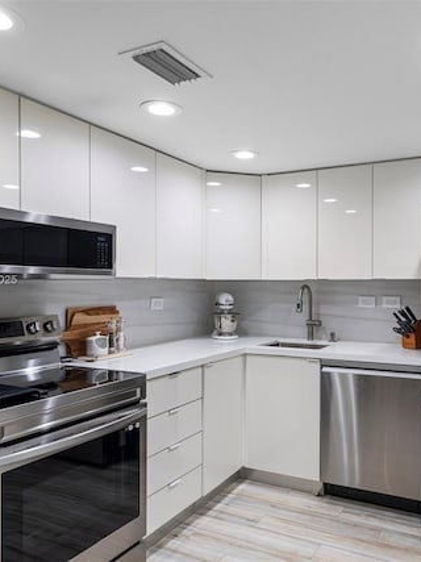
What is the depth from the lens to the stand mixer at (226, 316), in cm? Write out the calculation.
Opposite edges: (225, 292), (225, 339)
Physical size across the line of sight: about 38.1 cm
Size in pixels = 339 - 292 = 47 px
Focal length: about 450 px
Depth = focal length * physical size / size in pixels = 450 * 38.1 / 47 = 364.8 cm
